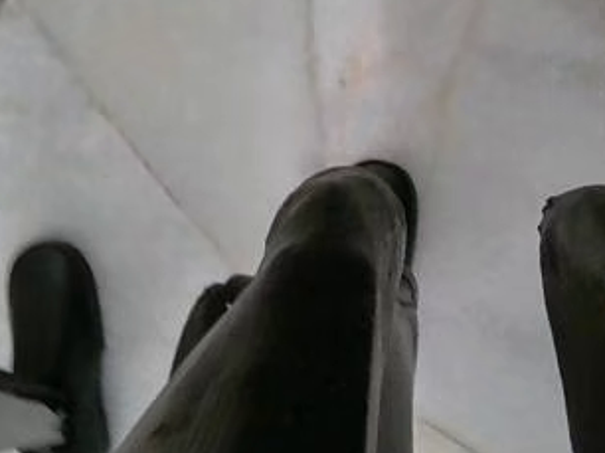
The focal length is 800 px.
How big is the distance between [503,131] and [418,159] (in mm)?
71

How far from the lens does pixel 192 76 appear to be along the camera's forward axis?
65.3 cm

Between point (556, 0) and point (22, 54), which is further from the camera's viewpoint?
point (22, 54)

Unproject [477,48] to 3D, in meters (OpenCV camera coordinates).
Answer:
(0.138, -0.141, 0.614)

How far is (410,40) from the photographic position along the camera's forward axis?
62.2 cm

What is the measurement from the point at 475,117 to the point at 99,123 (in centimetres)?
30.4

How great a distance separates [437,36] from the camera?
24.33 inches

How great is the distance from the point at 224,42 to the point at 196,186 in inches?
4.67

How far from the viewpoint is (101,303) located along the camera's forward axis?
689 millimetres

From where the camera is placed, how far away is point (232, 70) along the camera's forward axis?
0.647 m

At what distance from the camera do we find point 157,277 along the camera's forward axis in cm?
67.9

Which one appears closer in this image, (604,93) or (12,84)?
(604,93)

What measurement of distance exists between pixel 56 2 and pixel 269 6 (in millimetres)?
174

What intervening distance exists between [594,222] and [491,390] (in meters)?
0.584

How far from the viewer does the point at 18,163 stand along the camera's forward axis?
0.685 metres

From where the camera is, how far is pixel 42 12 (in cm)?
66.6

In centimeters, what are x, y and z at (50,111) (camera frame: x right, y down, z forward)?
(-20.3, -9.4, 67.5)

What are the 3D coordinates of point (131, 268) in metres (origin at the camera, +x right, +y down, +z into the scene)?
(-0.138, 0.033, 0.681)

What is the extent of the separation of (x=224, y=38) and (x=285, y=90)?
6.4 centimetres

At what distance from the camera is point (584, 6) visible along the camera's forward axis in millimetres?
597
